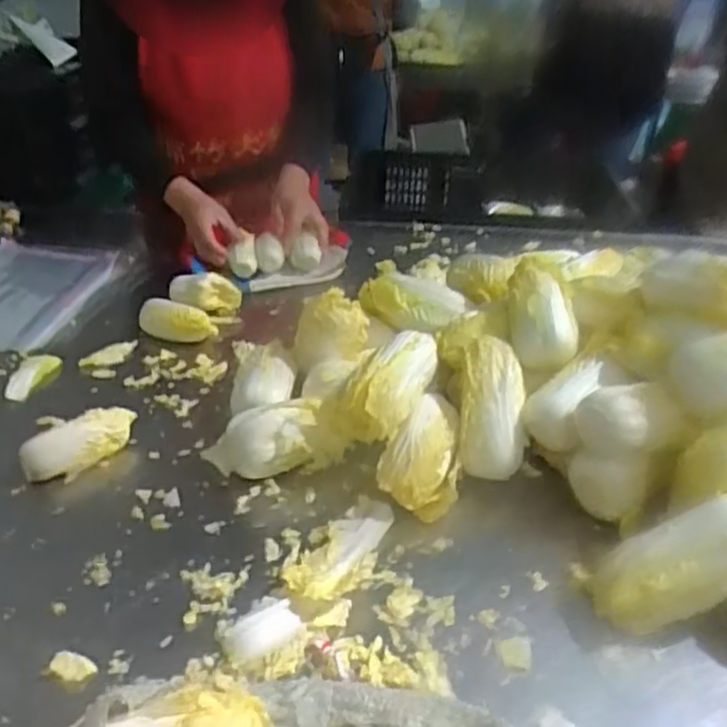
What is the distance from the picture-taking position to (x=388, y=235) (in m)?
1.34

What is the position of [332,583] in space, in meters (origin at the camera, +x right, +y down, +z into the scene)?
(-0.028, 0.193, 0.621)

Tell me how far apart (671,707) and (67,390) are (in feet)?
2.43

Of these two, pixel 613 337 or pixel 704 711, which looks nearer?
pixel 704 711

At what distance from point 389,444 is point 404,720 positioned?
279 mm

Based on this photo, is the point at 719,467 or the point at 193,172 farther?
the point at 193,172

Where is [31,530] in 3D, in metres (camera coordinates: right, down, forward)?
(-0.334, 0.168, 0.713)

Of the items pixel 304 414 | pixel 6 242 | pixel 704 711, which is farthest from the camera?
pixel 6 242

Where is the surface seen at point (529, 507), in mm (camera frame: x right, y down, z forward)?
(191, 166, 815)

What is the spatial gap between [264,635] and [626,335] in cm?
46.1

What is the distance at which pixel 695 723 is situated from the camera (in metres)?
0.54

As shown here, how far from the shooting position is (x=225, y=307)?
3.478ft

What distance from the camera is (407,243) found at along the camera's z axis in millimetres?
1339

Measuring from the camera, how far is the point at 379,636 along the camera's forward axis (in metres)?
0.60

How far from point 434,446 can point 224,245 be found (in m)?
0.63

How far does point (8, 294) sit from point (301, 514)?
2.325ft

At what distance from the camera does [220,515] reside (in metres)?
0.71

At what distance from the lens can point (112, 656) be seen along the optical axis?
57.6 cm

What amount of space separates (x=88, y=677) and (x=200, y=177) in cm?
96.0

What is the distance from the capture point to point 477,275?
0.88 meters

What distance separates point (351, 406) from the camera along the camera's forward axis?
733 mm

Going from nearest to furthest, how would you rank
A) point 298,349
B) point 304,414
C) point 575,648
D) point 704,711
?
1. point 704,711
2. point 575,648
3. point 304,414
4. point 298,349

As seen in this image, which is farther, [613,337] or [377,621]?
[613,337]
